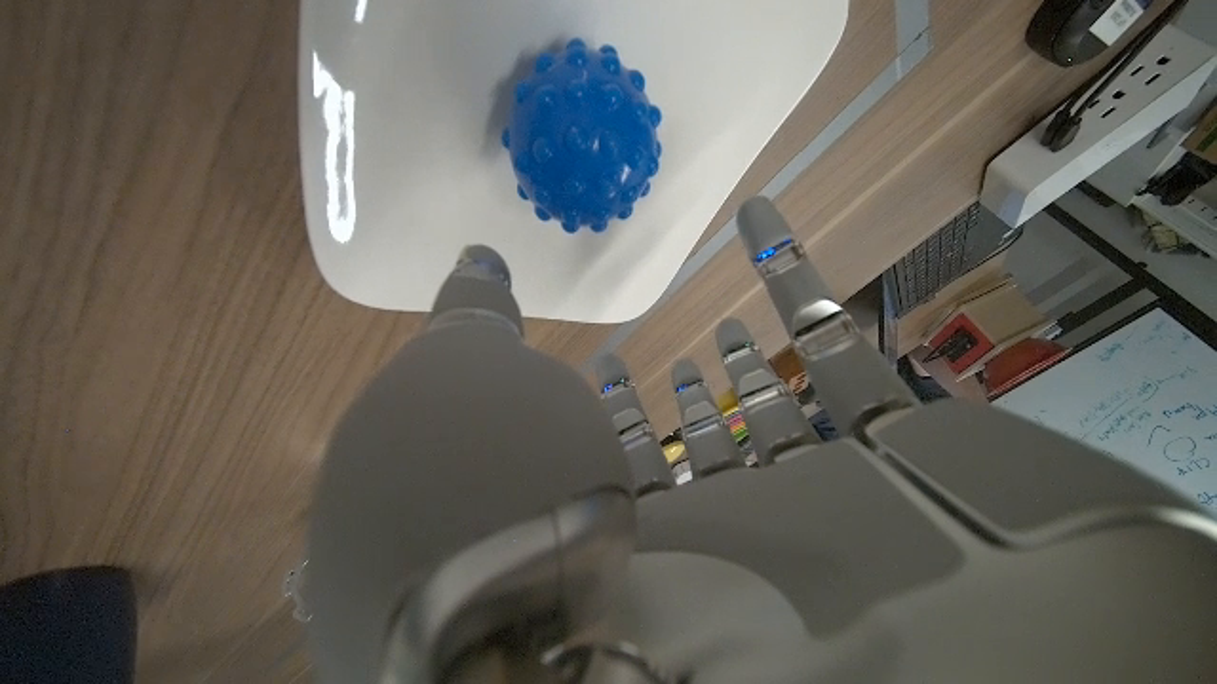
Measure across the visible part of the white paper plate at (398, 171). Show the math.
True span ≈ 21.8 cm
Edge pixels: (301, 161), (753, 161)
Apparent span = 753 − 301 = 452 px
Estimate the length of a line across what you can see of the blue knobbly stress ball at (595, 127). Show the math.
True span ≈ 5.2 cm
Edge pixels: (514, 168), (648, 101)
Apparent span = √((648 − 514)² + (168 − 101)²) = 150 px
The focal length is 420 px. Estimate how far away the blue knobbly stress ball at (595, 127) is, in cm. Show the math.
Distance = focal length × true span / apparent span = 420 × 5.2 / 150 = 14.6 cm
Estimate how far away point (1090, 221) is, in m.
1.61
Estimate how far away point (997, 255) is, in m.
0.75
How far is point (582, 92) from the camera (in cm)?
13.9
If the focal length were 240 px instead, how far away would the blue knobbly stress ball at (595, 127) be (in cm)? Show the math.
Distance = focal length × true span / apparent span = 240 × 5.2 / 150 = 8.3 cm
